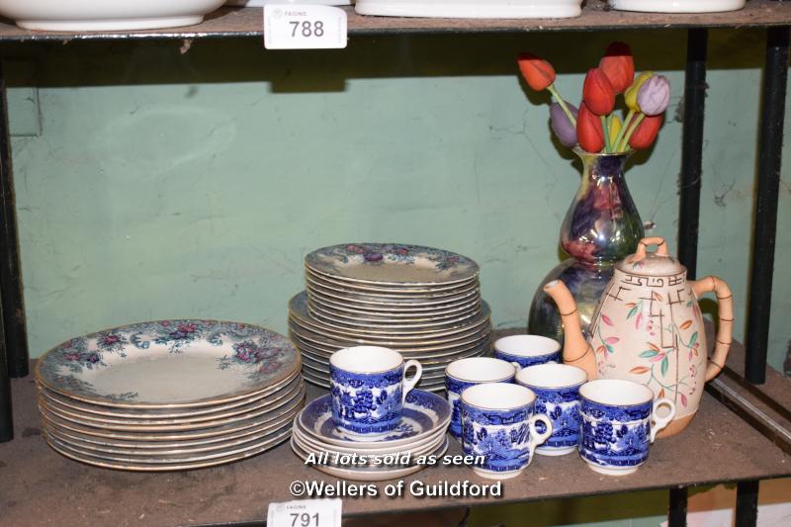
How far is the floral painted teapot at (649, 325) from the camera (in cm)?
122.5
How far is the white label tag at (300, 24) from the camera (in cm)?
107.2
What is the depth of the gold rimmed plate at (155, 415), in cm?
114.9
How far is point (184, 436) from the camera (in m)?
1.151
